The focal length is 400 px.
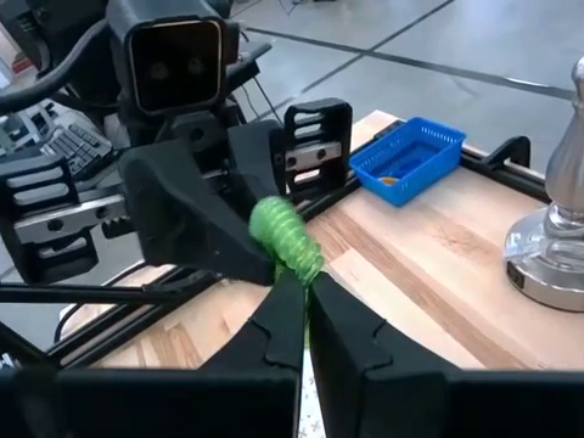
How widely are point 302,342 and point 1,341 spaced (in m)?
0.630

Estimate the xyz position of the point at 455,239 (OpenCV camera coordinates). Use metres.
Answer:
(0.223, 0.028, 0.554)

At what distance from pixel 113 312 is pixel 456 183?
23.50 inches

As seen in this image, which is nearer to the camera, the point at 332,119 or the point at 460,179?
the point at 332,119

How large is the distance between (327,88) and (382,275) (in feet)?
8.884

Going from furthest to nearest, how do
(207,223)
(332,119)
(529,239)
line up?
(529,239), (332,119), (207,223)

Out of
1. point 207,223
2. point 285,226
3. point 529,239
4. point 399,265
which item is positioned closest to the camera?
point 285,226

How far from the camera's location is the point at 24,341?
557mm

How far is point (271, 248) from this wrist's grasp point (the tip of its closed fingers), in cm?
2.7

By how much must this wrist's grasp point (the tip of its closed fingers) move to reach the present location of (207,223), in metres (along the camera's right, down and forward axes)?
(-0.036, -0.017, 0.040)

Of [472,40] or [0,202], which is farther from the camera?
[472,40]

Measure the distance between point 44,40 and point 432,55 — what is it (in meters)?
3.064

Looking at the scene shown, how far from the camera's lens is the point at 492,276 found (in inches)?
19.45

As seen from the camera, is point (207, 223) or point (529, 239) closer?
point (207, 223)

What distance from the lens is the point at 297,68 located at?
11.457ft

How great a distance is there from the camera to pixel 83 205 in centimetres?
17.7

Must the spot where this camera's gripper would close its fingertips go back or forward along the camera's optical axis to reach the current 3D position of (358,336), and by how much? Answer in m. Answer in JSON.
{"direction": "back", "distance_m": 0.041}

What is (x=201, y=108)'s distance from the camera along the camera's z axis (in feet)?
0.668

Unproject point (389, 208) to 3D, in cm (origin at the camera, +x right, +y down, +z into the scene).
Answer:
(15.5, -1.6, 63.9)

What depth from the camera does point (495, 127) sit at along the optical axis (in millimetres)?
2059

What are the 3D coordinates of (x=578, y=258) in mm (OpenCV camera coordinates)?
(285, 40, 409)

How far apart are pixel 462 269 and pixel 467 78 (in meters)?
2.335

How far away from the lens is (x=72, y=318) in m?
0.690

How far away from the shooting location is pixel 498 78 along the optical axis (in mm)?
2366

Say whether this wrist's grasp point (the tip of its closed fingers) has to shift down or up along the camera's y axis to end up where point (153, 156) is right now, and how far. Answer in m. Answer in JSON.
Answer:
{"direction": "up", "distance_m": 0.046}

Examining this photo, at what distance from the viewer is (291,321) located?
2.91 inches

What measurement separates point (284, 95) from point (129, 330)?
282.3cm
